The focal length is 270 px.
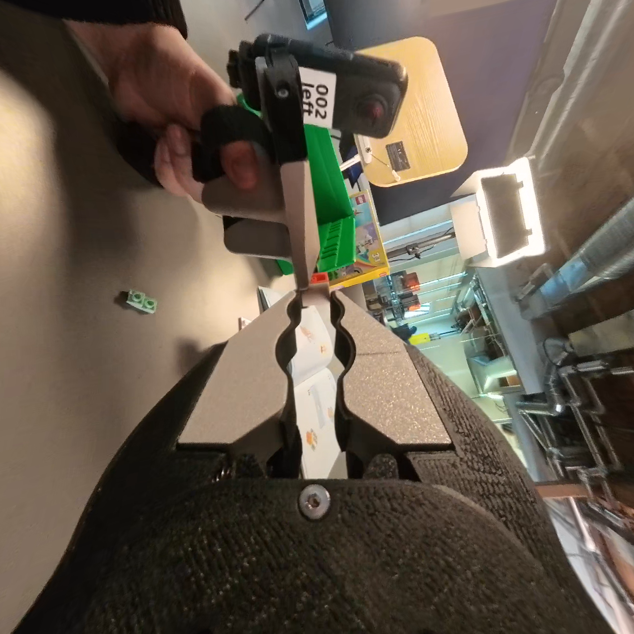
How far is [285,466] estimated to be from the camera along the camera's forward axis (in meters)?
0.234

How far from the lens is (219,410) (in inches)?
2.84

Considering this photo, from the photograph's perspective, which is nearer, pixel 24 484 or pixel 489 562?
pixel 489 562

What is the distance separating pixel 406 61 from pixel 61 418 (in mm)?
873

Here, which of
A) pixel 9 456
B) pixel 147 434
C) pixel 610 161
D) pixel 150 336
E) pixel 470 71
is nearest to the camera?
pixel 147 434

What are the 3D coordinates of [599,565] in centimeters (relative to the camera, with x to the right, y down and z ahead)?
(413.4, 363.2, 389.3)

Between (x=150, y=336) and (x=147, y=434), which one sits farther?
(x=150, y=336)

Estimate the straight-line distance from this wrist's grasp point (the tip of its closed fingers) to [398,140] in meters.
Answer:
0.624

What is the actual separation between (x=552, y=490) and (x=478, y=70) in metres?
5.180

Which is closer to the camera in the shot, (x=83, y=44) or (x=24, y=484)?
(x=24, y=484)

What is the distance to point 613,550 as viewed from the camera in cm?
383.7

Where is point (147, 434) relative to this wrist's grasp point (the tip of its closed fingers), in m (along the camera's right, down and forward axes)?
(-0.042, 0.043, -0.087)

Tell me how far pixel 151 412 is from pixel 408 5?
5.870ft

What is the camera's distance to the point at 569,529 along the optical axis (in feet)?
13.589

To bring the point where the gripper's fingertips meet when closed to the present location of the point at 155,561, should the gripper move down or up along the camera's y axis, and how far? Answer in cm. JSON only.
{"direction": "down", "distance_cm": 5.3}

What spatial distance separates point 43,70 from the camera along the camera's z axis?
0.141 metres

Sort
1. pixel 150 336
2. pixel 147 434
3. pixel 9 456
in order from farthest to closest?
pixel 150 336
pixel 9 456
pixel 147 434

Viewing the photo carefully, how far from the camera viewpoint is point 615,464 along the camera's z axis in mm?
3536

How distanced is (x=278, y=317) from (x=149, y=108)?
0.170 m

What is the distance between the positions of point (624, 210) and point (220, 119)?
3.308 meters

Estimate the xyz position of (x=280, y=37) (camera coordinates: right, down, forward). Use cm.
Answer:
(-2.5, -19.0, 18.1)

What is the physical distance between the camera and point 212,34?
363 mm

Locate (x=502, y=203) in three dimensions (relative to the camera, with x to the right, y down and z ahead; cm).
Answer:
(39.8, -24.4, 57.3)

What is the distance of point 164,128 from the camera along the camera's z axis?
7.00 inches

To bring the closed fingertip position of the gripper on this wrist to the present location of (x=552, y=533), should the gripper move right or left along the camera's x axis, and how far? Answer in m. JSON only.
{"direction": "right", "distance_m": 0.044}

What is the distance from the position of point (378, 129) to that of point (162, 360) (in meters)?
0.229

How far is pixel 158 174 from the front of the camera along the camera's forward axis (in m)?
0.182
